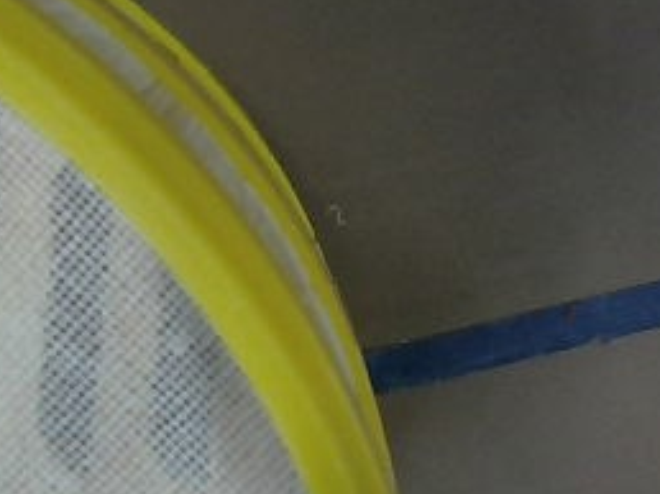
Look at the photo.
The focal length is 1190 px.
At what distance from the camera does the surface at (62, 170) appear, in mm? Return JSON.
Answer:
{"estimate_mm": 149}
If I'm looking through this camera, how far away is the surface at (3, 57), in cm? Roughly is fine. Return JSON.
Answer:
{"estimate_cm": 11}
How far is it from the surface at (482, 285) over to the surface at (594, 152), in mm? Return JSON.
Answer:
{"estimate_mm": 35}
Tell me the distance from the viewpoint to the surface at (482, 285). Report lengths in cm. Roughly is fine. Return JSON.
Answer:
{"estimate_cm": 25}
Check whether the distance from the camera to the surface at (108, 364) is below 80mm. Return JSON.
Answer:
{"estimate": false}
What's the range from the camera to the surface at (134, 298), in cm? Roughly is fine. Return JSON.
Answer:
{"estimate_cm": 15}
